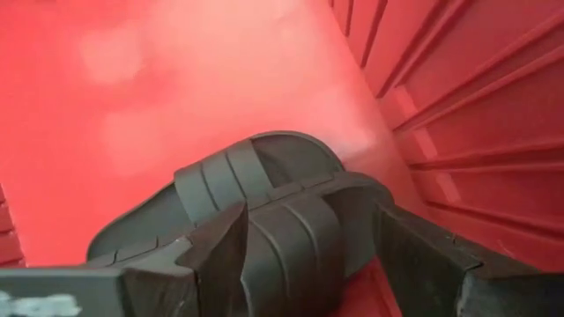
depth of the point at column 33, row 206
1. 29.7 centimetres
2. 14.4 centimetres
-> 1
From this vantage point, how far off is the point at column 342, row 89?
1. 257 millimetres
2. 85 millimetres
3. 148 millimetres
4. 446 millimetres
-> 1
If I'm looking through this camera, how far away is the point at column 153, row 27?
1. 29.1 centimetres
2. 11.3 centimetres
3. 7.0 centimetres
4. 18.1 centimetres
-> 1
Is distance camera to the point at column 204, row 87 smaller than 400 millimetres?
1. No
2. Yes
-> 2
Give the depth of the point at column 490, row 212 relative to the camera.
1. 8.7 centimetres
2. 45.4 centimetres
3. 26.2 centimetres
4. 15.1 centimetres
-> 4
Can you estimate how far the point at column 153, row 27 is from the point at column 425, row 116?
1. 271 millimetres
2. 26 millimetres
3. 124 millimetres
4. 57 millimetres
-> 1
